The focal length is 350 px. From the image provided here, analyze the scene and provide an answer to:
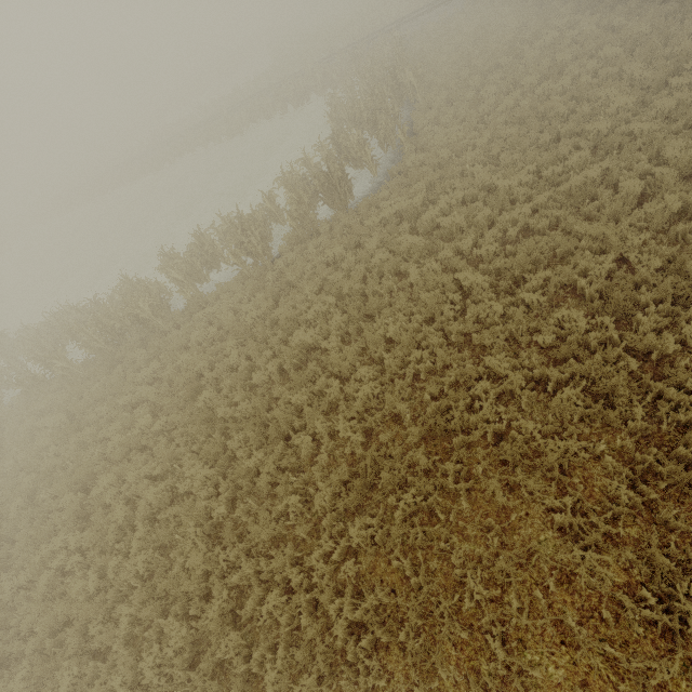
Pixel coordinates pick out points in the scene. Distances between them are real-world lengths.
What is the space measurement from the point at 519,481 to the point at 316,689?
4.57 meters

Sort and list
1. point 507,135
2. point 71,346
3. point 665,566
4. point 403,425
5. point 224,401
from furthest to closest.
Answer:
1. point 71,346
2. point 507,135
3. point 224,401
4. point 403,425
5. point 665,566

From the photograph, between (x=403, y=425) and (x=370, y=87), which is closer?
(x=403, y=425)

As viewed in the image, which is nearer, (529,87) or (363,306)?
(363,306)

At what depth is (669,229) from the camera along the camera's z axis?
761 cm

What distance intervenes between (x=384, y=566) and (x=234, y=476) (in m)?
3.96

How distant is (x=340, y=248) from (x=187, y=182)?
976 inches

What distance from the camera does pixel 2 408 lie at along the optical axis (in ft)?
52.9

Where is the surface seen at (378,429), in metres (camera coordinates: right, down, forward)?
(0.74, 1.88, 7.76)

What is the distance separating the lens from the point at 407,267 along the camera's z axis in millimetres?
10391

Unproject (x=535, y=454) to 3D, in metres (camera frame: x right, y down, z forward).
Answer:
(3.46, 1.98, 6.30)

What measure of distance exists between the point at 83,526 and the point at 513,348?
1251 centimetres

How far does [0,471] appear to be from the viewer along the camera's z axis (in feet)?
42.0

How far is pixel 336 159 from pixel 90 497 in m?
16.1

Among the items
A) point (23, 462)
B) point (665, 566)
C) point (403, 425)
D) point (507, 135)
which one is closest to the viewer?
point (665, 566)

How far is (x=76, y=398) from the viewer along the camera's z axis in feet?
45.8

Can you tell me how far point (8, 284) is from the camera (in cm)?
3428

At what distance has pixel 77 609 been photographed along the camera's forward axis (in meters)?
7.96

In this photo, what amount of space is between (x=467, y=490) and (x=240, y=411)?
6.24 m

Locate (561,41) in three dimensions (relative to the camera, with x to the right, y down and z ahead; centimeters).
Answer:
(887, -1252, 1423)

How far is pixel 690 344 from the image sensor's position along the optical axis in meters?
6.25

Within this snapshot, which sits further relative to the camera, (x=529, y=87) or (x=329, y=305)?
(x=529, y=87)

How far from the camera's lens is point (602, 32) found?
42.6 feet
